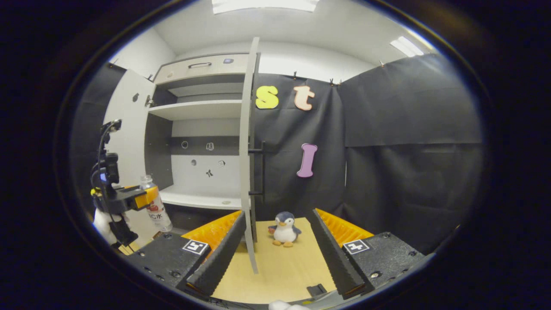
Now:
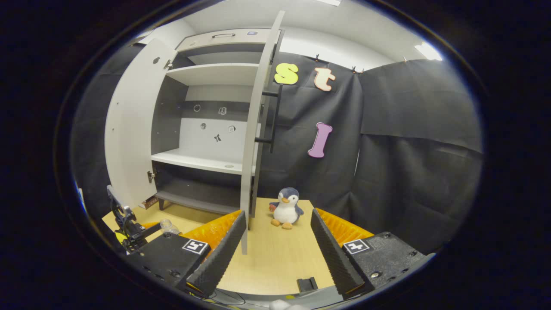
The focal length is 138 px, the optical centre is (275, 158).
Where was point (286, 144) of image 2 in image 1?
[275, 169]
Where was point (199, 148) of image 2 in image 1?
[194, 184]
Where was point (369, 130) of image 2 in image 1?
[353, 143]
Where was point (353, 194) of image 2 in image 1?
[346, 204]
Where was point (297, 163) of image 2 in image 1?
[288, 186]
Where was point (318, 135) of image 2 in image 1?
[304, 156]
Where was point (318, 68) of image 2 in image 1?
[297, 87]
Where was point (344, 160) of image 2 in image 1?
[333, 175]
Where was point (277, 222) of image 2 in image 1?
[279, 242]
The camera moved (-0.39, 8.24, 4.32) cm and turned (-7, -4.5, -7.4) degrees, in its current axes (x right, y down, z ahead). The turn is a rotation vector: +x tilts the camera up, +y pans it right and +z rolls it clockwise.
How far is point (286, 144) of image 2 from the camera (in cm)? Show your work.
In image 1: (275, 169)
Lens distortion: small
Corrected for the turn = (275, 169) rotated by (7, 4.5, 7.4) degrees = (286, 153)
Disparity in y = 153 − 144 = 9 px, too small to triangulate
Depth by eye ≈ 100.9 cm
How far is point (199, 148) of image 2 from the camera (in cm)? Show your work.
In image 1: (194, 184)
Lens distortion: too large to triangulate
Depth by eye ≈ 66.1 cm
